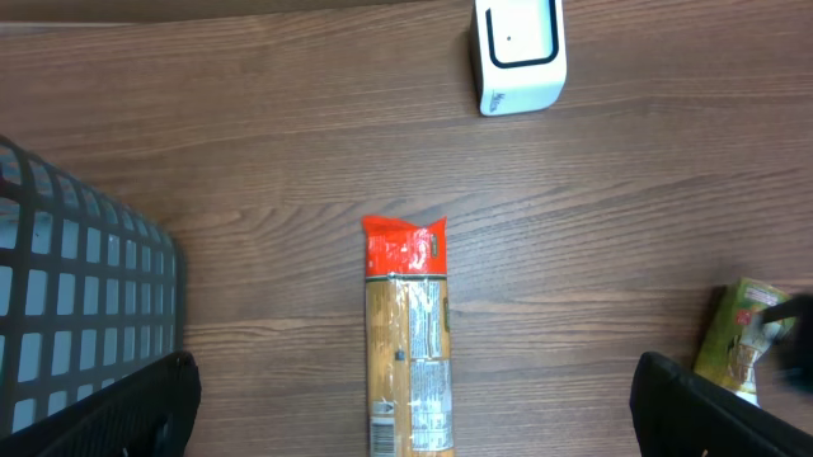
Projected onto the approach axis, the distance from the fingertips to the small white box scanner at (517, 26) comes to 0.40 m.
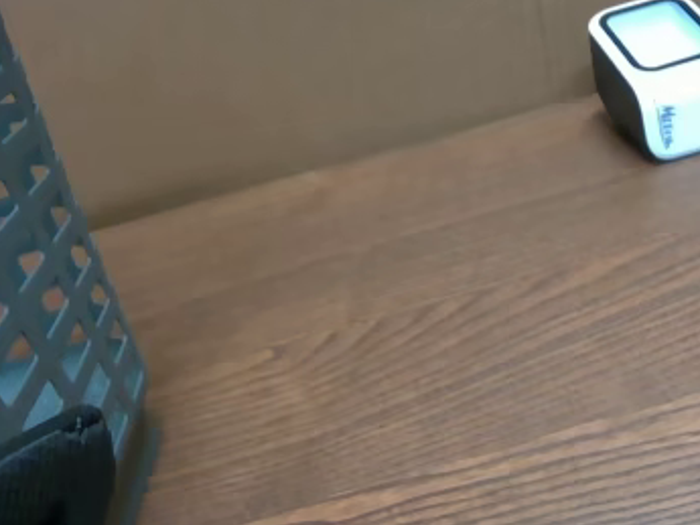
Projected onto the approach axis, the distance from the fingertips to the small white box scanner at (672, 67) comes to 0.41 m.
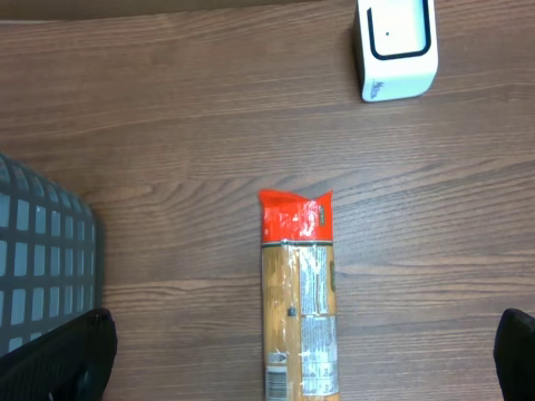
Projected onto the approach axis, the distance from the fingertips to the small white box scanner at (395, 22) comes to 0.40 m.
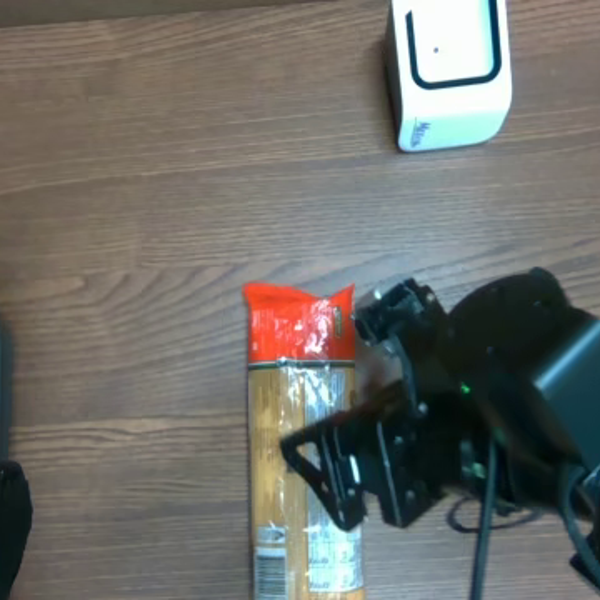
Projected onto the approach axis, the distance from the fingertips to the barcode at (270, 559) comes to 0.20 m.
